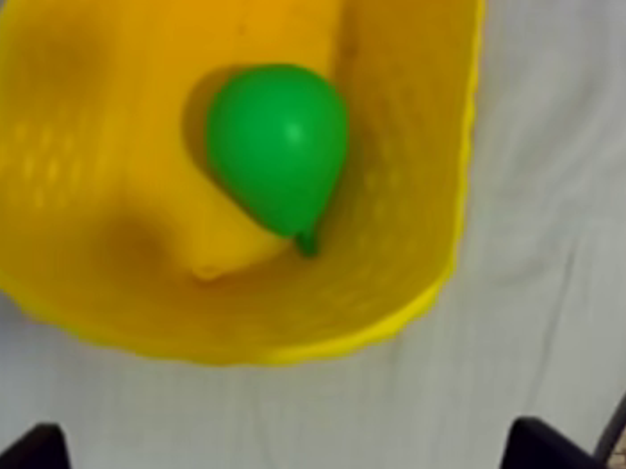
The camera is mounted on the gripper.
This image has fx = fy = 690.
the green pear breadth ... 0.064 meters.
3D dist the yellow basket at (x=54, y=246) to the green pear at (x=279, y=145) ... 0.109 meters.
